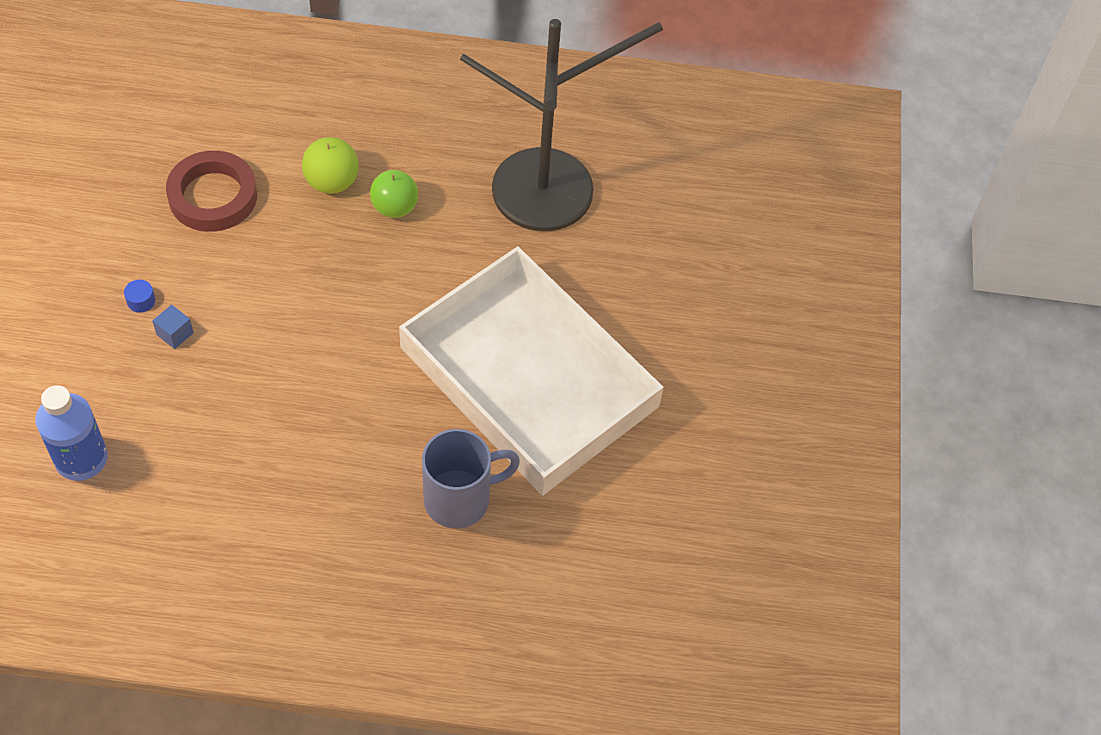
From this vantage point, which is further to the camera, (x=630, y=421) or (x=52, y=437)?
(x=630, y=421)

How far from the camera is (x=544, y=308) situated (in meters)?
1.969

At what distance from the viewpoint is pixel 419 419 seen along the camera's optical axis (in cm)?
188.1

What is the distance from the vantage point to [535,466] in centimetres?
180.3

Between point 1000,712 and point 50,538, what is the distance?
1.600 meters

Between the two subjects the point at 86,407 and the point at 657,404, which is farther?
the point at 657,404

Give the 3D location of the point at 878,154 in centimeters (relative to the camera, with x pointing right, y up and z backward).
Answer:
(44.3, 28.7, -213.1)

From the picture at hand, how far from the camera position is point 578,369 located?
6.316 ft

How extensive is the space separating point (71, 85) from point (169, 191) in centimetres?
24.9

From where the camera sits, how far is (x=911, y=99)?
3.311m

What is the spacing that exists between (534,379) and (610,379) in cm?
9.2

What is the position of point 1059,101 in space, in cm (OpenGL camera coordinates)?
(84.8, 44.2, -263.4)

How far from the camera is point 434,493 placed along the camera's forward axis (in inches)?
68.93

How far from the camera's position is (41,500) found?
180.0cm

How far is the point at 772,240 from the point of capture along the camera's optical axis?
80.56 inches

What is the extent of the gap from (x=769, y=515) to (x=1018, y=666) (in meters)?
1.035
